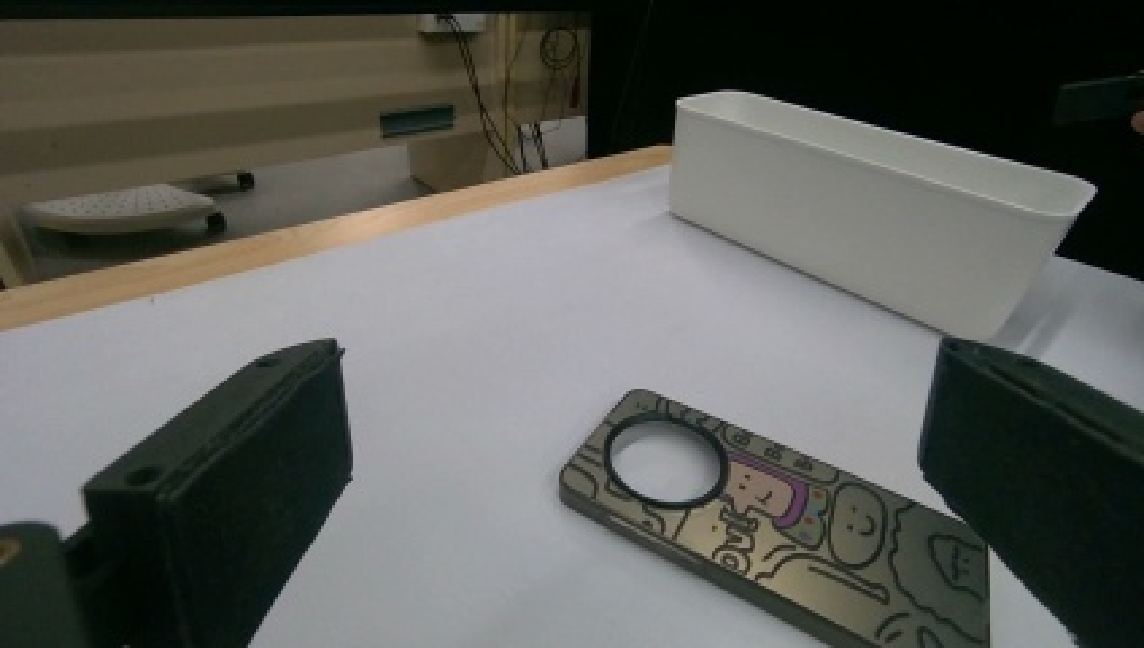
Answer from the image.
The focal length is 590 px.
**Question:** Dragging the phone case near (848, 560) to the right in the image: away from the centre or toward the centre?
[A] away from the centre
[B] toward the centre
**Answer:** A

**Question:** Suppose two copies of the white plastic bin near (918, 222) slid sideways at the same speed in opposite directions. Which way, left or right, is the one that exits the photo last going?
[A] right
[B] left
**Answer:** B

